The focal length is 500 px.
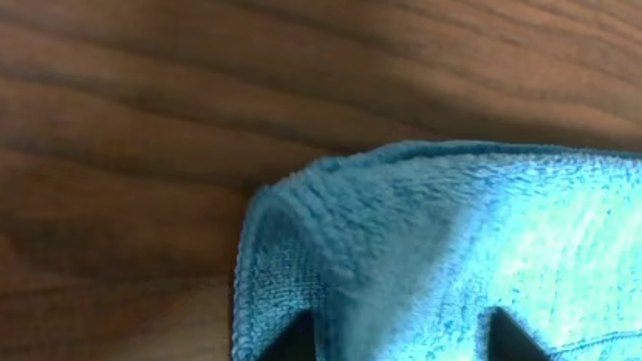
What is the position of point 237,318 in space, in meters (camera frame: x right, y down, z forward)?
(-0.018, 0.031, 0.119)

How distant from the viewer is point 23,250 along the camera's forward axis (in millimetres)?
103

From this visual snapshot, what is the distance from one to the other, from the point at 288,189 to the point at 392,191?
0.024 m

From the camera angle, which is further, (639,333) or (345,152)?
(639,333)

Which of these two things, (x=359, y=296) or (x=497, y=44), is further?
(x=497, y=44)

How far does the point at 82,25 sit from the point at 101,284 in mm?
52

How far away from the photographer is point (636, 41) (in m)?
0.193

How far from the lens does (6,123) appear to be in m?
0.101

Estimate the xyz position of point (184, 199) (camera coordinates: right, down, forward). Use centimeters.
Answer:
(-2.9, 0.4, 11.6)

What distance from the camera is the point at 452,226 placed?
12.4 cm

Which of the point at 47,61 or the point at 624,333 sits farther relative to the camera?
the point at 624,333

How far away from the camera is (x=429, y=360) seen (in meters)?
0.126

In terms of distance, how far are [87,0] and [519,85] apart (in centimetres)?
12.7

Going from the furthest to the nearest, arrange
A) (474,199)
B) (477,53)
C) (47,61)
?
1. (477,53)
2. (474,199)
3. (47,61)

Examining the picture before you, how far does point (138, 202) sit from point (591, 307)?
14.4 centimetres

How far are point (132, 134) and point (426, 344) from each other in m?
0.084

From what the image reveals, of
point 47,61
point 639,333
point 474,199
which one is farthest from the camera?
point 639,333

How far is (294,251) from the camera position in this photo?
0.114 m

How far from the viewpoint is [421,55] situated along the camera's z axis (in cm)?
14.3

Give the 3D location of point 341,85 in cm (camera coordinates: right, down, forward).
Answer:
(0.6, -2.5, 13.2)

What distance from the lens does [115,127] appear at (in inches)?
4.29

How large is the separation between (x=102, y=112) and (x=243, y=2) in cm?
4.0

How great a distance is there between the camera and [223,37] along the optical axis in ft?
0.385
